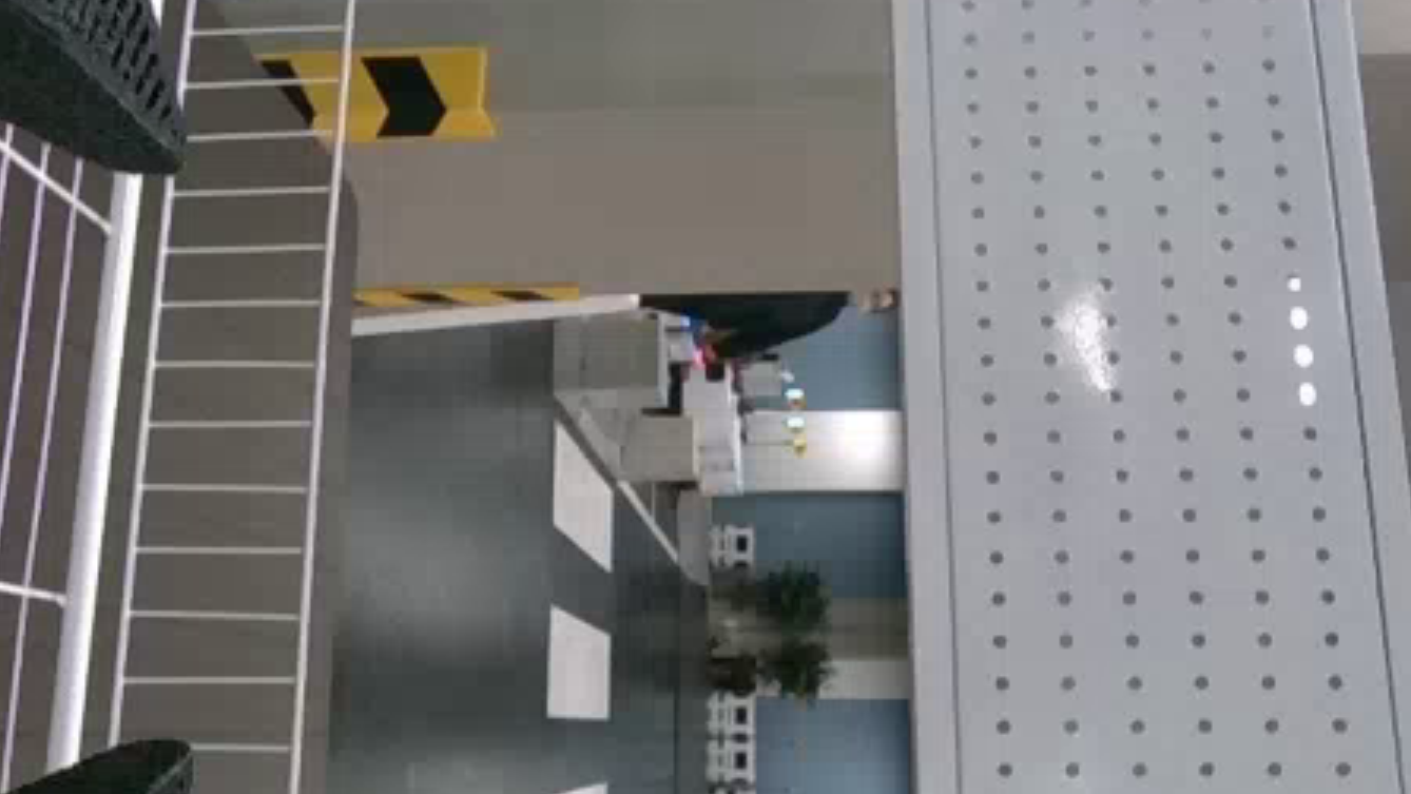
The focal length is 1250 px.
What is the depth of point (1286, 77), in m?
0.522
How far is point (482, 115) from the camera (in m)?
1.694
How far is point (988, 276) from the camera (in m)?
0.512
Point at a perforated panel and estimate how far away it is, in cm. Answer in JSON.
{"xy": [1165, 425], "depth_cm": 49.4}
